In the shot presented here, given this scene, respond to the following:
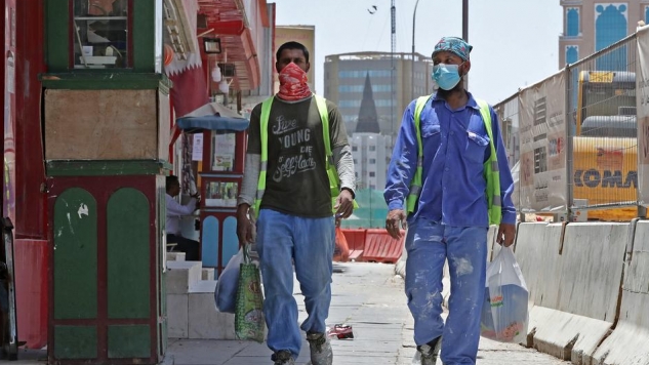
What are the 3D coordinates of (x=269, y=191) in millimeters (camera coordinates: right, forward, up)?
(-326, 7952, -51)

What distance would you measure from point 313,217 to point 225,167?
11.5m

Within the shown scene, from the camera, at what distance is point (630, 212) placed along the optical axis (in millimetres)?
15838

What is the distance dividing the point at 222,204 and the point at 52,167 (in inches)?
462

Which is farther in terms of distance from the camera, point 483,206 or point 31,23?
point 31,23

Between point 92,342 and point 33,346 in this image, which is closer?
point 92,342

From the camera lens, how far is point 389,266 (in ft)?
112

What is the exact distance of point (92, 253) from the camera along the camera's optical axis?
7.25m

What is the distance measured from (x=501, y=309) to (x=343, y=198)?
1.19m

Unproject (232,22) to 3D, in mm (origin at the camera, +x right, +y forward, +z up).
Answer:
(-1733, 25410, 3015)

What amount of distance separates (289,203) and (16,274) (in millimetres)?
2213

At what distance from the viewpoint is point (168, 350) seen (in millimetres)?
9828

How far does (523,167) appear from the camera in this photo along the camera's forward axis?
1431 centimetres

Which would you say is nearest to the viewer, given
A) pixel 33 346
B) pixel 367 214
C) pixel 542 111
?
pixel 33 346

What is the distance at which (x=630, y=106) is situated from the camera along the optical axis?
30.5 ft

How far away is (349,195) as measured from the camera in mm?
7893

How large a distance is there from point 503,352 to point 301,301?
6887 mm

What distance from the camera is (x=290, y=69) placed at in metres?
8.09

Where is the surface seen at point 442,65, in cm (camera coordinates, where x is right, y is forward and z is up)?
(69, 790, 69)

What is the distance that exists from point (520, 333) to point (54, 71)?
3.16 meters

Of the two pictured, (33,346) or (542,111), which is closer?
(33,346)

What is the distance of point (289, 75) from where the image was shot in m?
8.09

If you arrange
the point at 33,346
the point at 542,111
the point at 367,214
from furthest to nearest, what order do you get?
1. the point at 367,214
2. the point at 542,111
3. the point at 33,346
